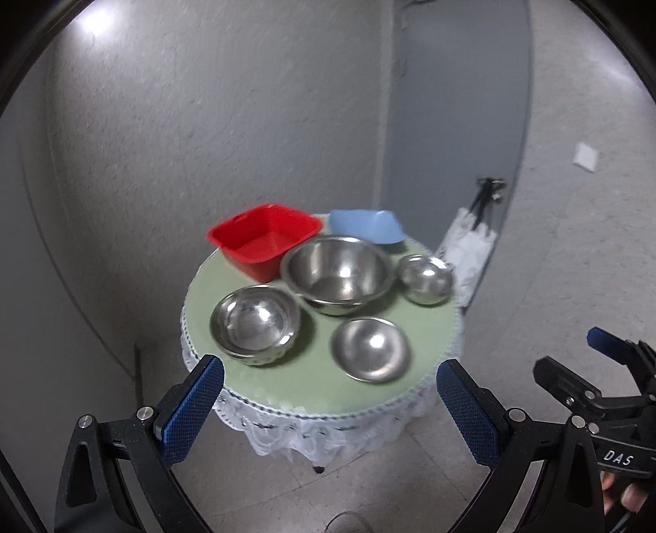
Could you work out the distance between the spot at (327, 242) and the large steel bowl at (338, 274)? Give it in inches. Answer "can't see it" if you can't see it.
3.5
Could you check which is nearer to the camera, the spot at (391, 297) or the spot at (283, 356)?
spot at (283, 356)
